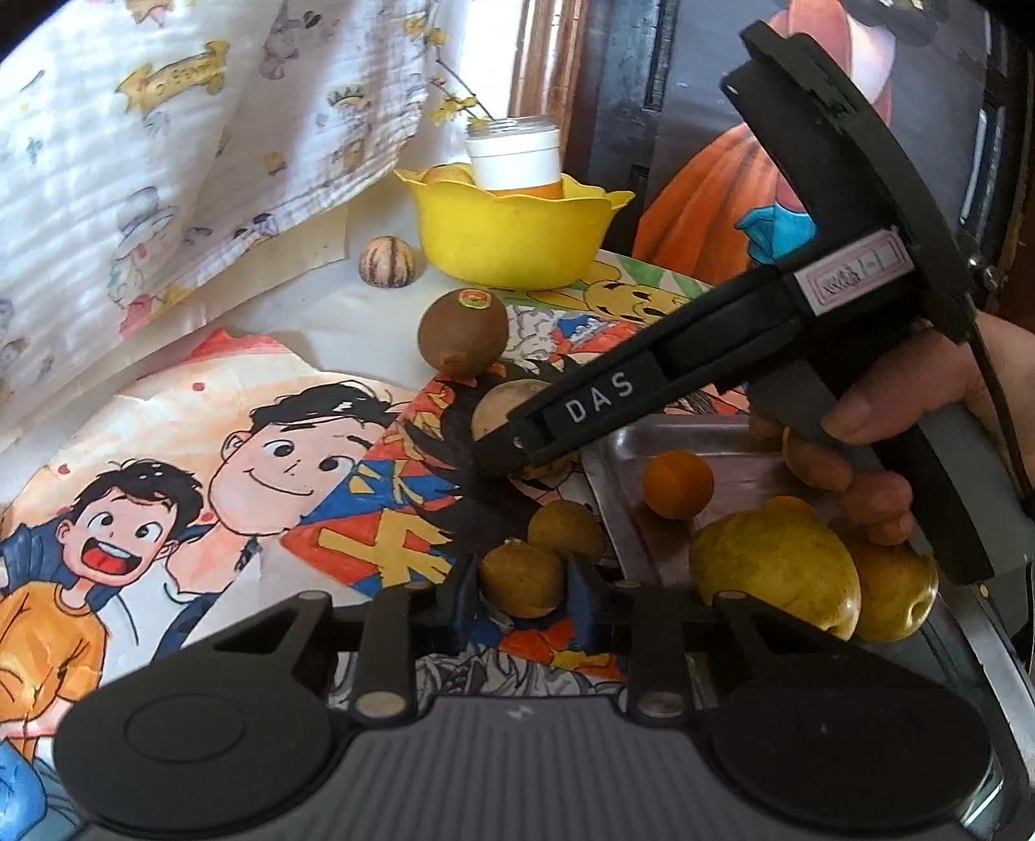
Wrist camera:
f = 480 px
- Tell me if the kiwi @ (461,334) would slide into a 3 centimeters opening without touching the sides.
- no
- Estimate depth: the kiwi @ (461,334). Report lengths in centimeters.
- The camera is 26.5 centimeters from the kiwi @ (461,334).
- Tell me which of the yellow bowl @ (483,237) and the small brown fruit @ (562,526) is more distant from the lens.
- The farther one is the yellow bowl.
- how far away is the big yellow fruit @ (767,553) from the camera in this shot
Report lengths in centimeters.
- 14.0 centimeters.
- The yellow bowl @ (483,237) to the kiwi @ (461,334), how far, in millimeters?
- Close to 145 millimeters.
